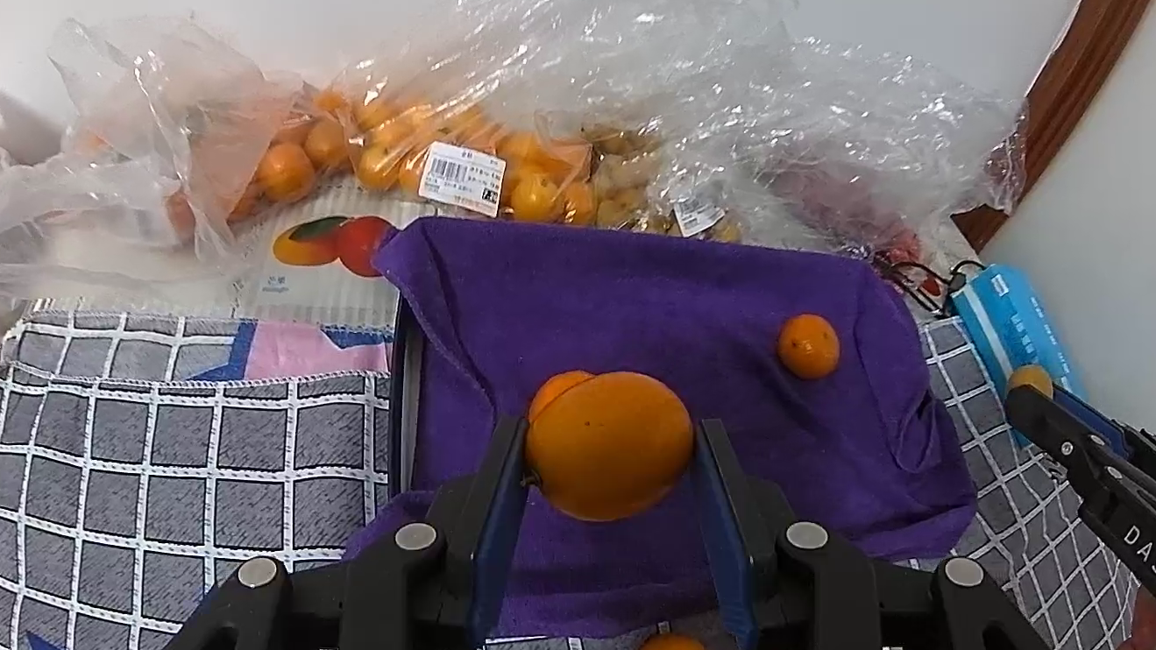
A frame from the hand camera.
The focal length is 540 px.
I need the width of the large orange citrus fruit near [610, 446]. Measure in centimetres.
3.5 cm
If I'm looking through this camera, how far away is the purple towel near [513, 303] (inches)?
12.0 in
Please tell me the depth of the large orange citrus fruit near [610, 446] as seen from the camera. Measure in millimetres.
104 mm
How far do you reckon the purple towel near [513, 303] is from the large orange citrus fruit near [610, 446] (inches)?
8.2 in
